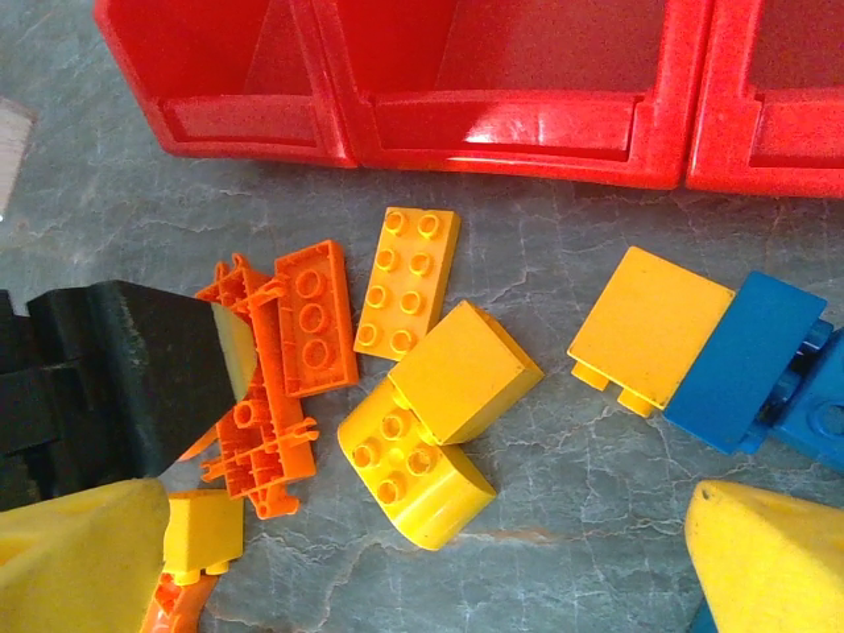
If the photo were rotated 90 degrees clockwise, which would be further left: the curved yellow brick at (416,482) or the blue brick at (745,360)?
the curved yellow brick
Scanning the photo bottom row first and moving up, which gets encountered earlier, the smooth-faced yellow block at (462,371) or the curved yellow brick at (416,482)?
the curved yellow brick
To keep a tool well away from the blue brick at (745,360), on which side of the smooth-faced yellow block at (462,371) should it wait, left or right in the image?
left
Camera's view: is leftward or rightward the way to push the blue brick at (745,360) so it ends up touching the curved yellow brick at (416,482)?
leftward
